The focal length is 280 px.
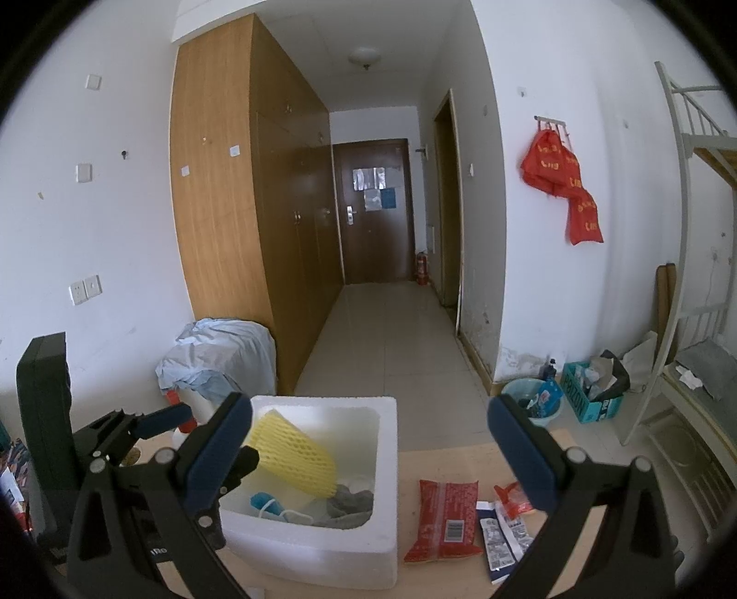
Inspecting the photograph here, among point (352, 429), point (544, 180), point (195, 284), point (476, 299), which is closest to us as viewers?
point (352, 429)

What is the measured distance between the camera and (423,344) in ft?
7.493

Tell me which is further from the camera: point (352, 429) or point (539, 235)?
point (539, 235)

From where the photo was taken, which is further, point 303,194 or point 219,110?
point 303,194

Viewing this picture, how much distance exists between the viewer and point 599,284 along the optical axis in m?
1.257

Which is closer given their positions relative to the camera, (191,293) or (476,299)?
(191,293)

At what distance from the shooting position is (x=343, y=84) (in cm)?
229.9

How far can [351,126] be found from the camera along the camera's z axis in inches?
127.29

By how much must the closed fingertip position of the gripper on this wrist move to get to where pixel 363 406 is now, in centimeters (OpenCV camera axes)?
(-0.7, 6.4, 16.4)

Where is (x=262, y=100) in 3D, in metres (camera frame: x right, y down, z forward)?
(-0.647, -1.288, 1.260)

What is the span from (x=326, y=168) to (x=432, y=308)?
2068 mm

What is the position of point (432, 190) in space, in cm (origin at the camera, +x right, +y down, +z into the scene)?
(72.0, -139.5, 293.3)

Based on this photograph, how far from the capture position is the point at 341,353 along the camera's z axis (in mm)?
2259

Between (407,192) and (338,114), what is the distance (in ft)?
4.905

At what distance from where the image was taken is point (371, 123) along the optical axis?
3.209 m

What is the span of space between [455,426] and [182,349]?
5.161ft

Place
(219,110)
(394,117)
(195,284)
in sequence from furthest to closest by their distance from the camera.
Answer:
(394,117), (195,284), (219,110)

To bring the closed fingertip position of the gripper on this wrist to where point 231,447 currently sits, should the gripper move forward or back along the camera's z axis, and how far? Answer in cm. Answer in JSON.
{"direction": "back", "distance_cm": 4.6}

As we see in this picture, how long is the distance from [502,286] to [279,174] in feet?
5.058

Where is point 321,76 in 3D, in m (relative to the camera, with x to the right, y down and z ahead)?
(-0.475, -2.353, 2.039)

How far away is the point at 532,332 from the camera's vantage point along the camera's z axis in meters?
1.396

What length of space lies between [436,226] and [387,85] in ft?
5.829

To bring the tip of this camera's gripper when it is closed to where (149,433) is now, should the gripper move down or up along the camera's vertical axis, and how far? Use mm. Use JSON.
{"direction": "down", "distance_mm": 55}

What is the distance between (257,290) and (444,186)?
1.957 m

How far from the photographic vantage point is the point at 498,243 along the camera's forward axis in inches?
53.00

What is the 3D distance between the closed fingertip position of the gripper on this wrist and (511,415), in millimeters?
66

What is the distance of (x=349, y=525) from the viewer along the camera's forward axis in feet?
0.761
